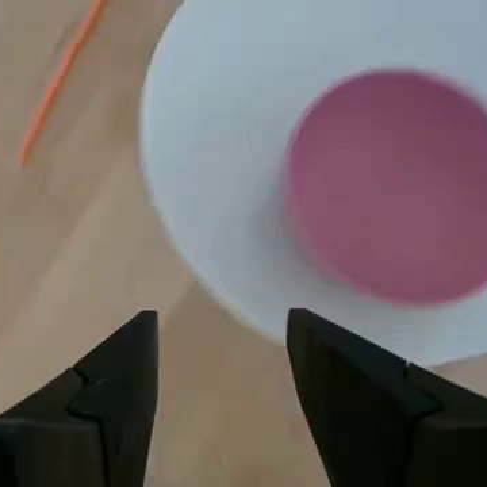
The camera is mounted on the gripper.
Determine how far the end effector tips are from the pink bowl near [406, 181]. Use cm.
Approx. 26.8 cm.

